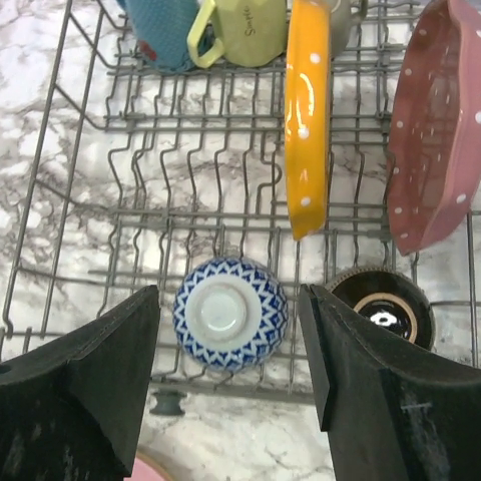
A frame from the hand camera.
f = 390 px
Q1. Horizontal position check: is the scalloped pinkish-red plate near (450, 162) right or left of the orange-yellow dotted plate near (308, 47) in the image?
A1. Right

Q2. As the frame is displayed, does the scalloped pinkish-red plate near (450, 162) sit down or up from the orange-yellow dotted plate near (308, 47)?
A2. Down

